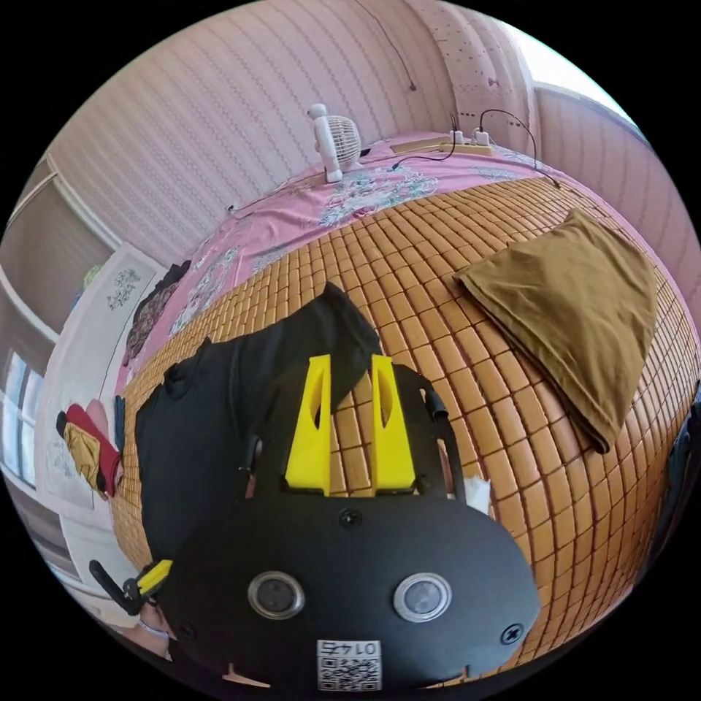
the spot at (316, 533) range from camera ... 4 centimetres
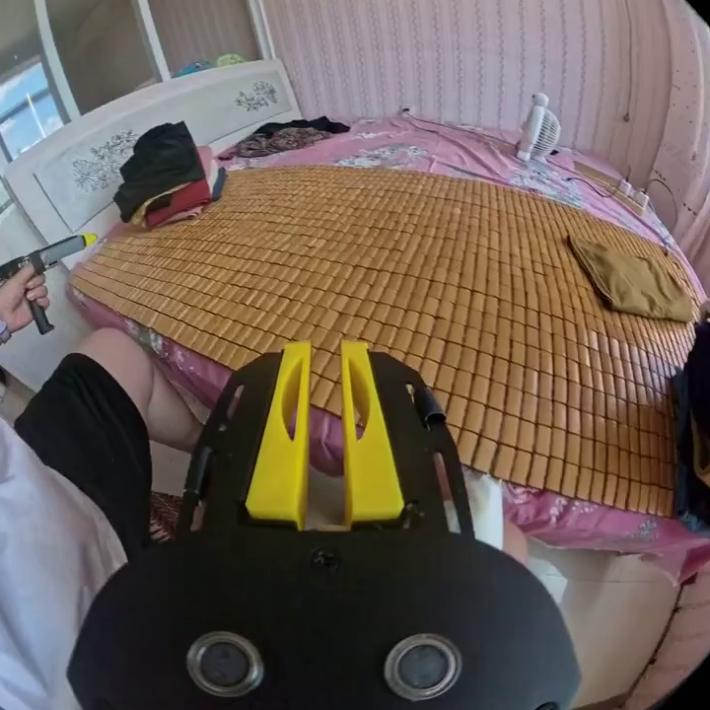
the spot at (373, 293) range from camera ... 51 centimetres
